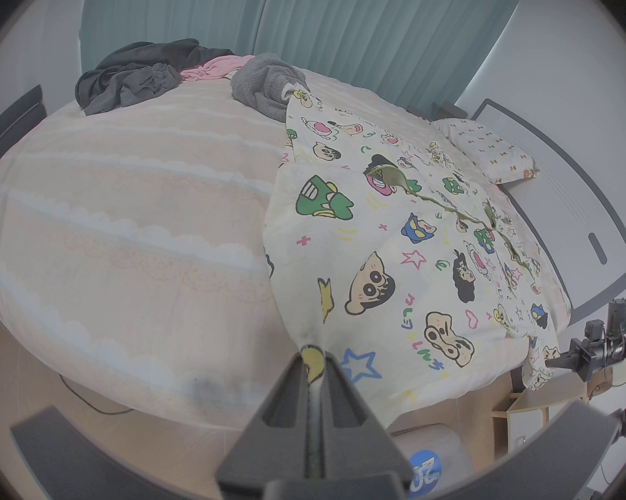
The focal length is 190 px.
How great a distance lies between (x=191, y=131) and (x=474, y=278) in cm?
37.5

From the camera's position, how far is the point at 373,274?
4.93 inches

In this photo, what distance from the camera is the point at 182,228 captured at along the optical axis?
11.4 cm

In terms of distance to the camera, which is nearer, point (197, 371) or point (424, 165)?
point (197, 371)

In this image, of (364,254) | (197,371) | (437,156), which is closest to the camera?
(197,371)

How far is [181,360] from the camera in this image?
0.249 ft

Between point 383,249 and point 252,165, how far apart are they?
146 mm

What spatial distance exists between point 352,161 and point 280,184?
131 millimetres

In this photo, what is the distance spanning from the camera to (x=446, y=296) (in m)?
0.137

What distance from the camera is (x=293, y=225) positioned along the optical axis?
126 mm

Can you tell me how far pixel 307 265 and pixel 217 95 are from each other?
404mm

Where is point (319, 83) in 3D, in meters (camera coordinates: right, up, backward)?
(0.028, 0.690, -0.630)

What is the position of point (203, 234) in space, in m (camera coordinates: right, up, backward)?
(-0.074, 0.011, -0.117)

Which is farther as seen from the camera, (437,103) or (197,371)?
(437,103)

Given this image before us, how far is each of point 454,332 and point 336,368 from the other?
0.114 metres

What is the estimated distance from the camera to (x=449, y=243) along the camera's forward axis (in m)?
0.182

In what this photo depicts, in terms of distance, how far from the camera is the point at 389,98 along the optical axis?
1.261 metres

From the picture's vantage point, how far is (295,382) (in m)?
0.065

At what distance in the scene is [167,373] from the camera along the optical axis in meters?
0.070

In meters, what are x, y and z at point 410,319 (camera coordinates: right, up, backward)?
(0.065, -0.046, -0.114)

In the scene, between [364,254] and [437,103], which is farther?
[437,103]

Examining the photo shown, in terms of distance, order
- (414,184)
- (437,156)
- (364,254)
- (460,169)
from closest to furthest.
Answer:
(364,254), (414,184), (437,156), (460,169)

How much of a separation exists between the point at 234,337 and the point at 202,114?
1.023 ft
